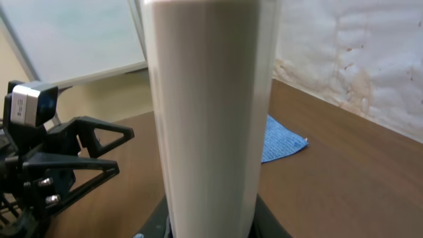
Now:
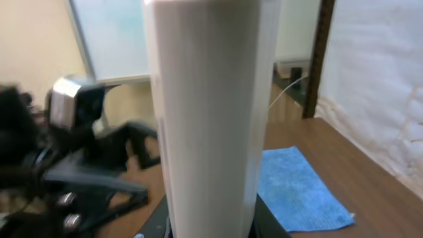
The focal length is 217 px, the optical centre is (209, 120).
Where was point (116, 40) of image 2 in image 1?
[58, 40]
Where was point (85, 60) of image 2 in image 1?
[26, 65]
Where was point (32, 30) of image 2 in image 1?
out of view
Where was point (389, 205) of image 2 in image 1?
[336, 127]
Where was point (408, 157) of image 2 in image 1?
[345, 83]
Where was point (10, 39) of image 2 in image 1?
out of view
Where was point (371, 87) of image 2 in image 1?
[306, 32]
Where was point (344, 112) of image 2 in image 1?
[290, 65]
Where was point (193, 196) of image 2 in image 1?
moved
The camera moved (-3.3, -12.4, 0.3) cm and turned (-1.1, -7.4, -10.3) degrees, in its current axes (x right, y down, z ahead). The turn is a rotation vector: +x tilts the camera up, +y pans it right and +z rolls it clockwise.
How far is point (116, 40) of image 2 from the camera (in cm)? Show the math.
Match in image 1: (58, 40)
Lens distortion: small
With the camera's turn undone = (58, 40) rotated by (1.1, 7.4, 10.3) degrees = (111, 19)
Parallax in y = 19 - 40 = -21 px
Pixels from centre = 19 - 120 = -101 px
Depth = (focal length * move down - pixels from centre * move ahead) / parallax = (217 * (-12.4) - (-101) * 0.3) / (-21) = (-2690.8 - (-30.3)) / (-21) = -2660.5 / (-21) = 126.7 cm
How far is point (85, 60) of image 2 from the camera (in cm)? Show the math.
Match in image 1: (26, 65)
Lens distortion: small
With the camera's turn undone = (26, 65) rotated by (1.1, 7.4, 10.3) degrees = (80, 39)
Parallax in y = 39 - 60 = -21 px
Pixels from centre = 39 - 120 = -81 px
Depth = (focal length * move down - pixels from centre * move ahead) / parallax = (217 * (-12.4) - (-81) * 0.3) / (-21) = (-2690.8 - (-24.3)) / (-21) = -2666.5 / (-21) = 127.0 cm
